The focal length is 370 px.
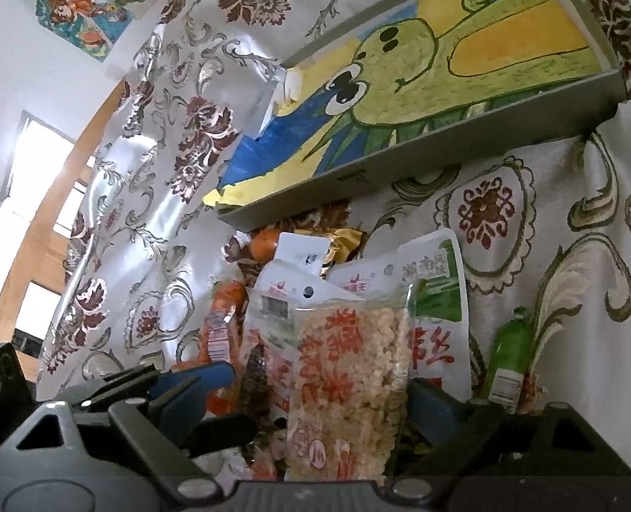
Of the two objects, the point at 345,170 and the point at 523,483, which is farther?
the point at 345,170

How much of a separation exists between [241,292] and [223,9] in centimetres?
49.8

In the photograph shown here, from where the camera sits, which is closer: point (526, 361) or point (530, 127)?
point (526, 361)

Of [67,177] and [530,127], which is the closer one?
[530,127]

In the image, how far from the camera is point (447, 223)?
189 millimetres

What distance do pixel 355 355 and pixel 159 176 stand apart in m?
0.521

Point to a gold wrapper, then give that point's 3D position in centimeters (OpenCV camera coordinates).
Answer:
(343, 242), at (1.9, -0.9, 24.5)

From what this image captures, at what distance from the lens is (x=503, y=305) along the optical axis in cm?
15.2

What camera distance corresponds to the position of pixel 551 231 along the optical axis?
14.7 cm

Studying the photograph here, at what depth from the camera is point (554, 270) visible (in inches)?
5.41

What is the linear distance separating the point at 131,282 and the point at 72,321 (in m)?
0.118

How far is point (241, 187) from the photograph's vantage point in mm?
358

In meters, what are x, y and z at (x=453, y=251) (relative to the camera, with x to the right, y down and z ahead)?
(0.071, -0.003, 0.179)

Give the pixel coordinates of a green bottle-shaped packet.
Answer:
[508, 356]

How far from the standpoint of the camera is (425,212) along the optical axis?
0.674 ft

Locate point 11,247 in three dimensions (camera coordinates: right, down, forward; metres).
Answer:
(-1.845, -0.109, 1.669)

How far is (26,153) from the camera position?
132.5 cm

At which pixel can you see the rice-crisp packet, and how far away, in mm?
[350, 366], 142 mm

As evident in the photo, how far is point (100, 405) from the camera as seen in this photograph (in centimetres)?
19.2

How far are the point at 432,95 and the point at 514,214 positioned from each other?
0.138 meters
